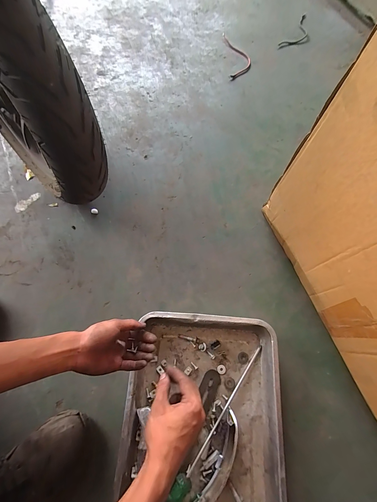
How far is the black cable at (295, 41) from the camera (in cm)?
96.9
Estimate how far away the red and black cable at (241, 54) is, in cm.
91.9
